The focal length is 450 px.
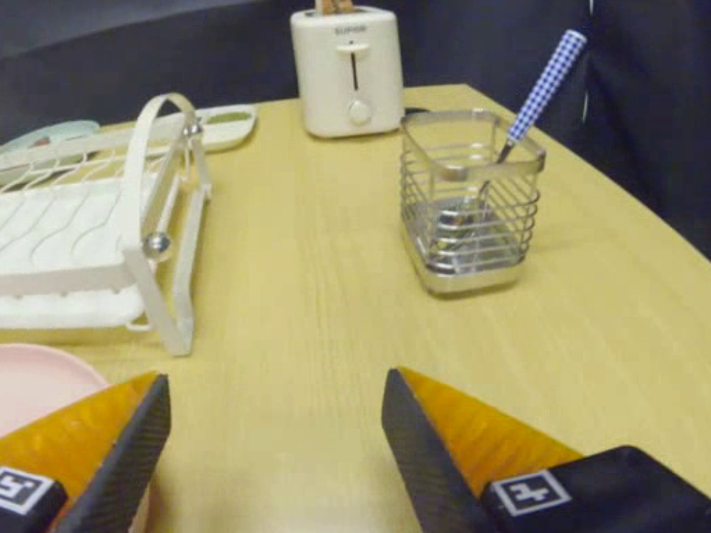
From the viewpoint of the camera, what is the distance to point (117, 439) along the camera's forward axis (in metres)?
0.097

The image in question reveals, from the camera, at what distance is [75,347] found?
24.6 cm

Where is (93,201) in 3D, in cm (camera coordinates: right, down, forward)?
(-26.2, -7.0, 39.3)

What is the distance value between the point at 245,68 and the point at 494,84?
0.508m

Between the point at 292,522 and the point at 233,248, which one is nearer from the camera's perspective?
the point at 292,522

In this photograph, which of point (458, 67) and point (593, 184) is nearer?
point (593, 184)

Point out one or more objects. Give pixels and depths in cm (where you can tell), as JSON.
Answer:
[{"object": "spoon", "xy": [539, 91]}, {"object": "white toaster", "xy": [347, 70], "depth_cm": 45.2}, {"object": "white dish rack", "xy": [7, 240], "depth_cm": 33.2}, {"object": "wire basket", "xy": [470, 203]}, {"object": "table", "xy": [299, 306], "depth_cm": 28.5}, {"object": "flat white dish", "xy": [224, 127], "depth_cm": 55.2}]

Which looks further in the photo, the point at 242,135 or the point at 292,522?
the point at 242,135

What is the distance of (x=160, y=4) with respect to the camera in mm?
607

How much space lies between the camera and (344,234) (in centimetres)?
35.4

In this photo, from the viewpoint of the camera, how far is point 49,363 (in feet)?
0.683

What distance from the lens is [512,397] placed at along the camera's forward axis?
0.718ft

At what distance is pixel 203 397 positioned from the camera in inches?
8.76

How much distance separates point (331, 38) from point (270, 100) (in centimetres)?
36.8

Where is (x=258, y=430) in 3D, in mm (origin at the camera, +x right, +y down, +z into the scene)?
(-45, 95, 207)

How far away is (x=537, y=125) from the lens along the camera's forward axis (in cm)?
90.0

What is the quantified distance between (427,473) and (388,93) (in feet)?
1.533

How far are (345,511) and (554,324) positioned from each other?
171 mm
